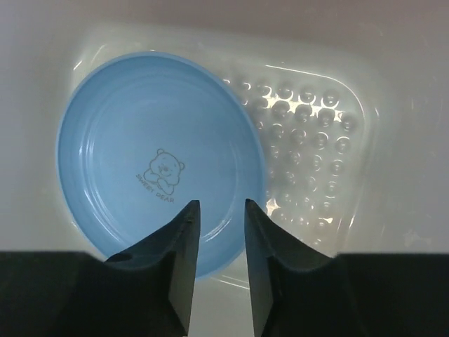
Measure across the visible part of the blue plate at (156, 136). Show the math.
Actual size ≈ 19.0 cm
Edge pixels: (58, 136), (263, 185)
Apparent size = sqrt((263 - 58)^2 + (185 - 136)^2) = 211 px
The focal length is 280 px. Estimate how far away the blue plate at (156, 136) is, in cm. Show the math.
Distance = focal length * actual size / apparent size = 280 * 19.0 / 211 = 25.2 cm
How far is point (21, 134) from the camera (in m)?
0.30
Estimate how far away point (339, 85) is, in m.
0.21
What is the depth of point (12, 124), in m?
0.30
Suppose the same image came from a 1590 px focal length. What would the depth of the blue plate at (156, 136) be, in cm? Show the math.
Distance = focal length * actual size / apparent size = 1590 * 19.0 / 211 = 143.2 cm
